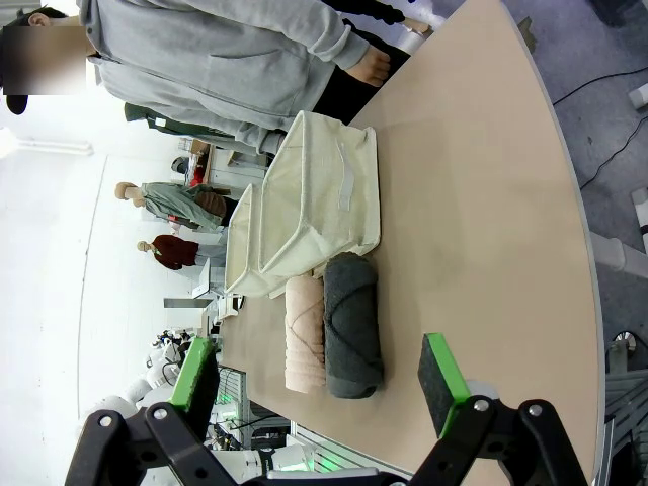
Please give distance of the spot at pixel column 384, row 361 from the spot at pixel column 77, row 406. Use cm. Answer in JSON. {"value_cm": 498.7}
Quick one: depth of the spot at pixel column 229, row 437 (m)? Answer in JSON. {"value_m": 2.034}
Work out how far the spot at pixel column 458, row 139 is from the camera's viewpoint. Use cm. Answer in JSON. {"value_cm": 41.8}
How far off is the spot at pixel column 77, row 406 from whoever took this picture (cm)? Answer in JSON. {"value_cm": 372.1}
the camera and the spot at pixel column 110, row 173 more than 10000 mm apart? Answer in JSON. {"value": false}
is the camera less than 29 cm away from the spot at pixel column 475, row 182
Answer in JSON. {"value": false}
